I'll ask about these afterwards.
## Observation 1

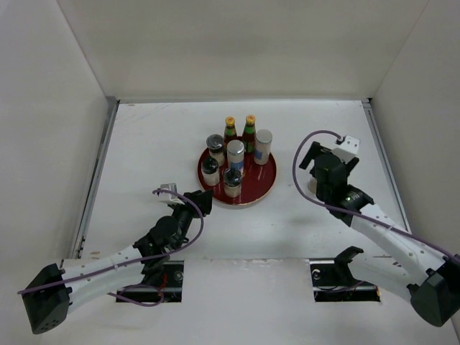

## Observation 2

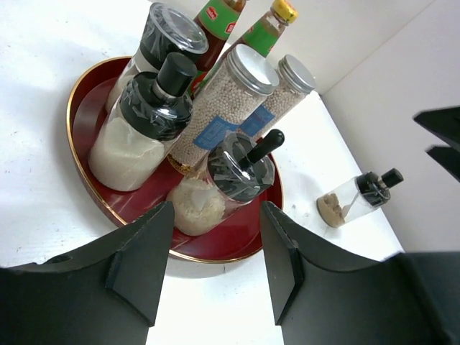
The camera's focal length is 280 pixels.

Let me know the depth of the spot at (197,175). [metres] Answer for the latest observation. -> 0.270 meters
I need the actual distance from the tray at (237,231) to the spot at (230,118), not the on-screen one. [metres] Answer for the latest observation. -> 0.144 meters
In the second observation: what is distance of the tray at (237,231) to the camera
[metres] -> 0.354 meters
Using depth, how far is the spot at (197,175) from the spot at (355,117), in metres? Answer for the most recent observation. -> 0.743 meters
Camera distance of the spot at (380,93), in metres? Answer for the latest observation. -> 0.800 meters
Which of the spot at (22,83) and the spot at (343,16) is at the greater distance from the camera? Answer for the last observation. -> the spot at (343,16)
